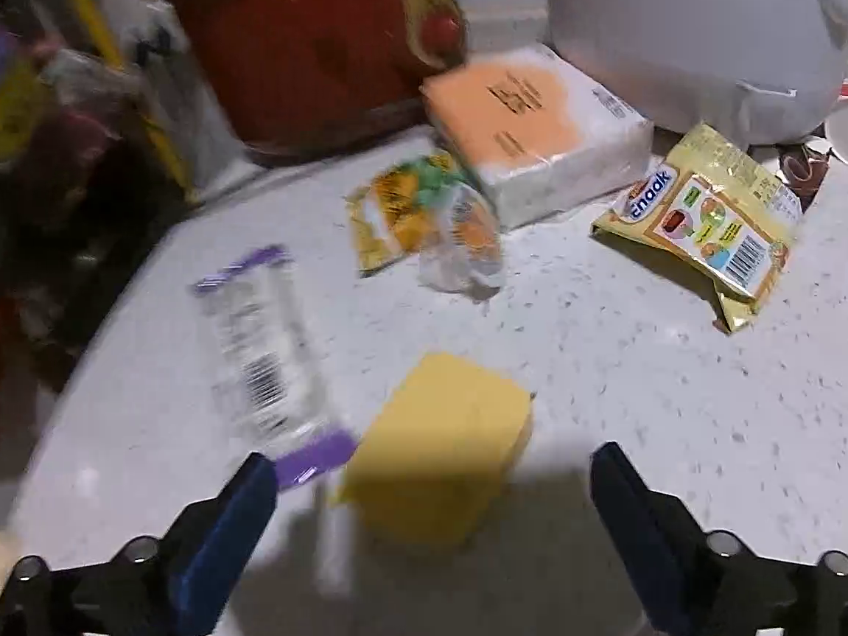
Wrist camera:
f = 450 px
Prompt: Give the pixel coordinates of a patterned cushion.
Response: I can't spot any patterned cushion.

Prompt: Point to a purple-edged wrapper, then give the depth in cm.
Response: column 264, row 348, 18.1 cm

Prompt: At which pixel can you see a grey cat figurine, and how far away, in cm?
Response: I can't answer that: there isn't a grey cat figurine in the photo.

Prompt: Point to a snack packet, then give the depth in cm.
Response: column 703, row 223, 15.8 cm

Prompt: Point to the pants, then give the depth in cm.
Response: I can't spot any pants.

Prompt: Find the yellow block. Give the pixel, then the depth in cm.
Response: column 440, row 457, 13.4 cm

